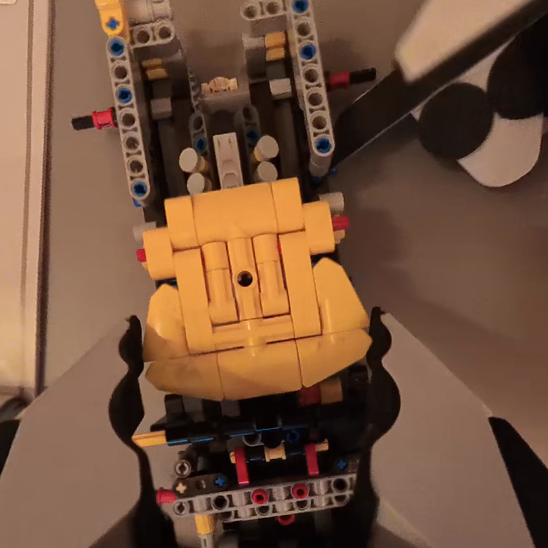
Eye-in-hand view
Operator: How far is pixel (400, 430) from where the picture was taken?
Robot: 83 millimetres
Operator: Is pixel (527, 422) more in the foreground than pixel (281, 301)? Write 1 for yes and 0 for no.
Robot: 0
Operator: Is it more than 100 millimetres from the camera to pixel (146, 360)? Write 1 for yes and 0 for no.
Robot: 1
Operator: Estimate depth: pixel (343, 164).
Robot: 201 millimetres
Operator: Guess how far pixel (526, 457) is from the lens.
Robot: 77 millimetres
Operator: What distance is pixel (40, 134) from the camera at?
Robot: 203 millimetres
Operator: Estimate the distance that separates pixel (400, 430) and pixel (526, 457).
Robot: 23 millimetres
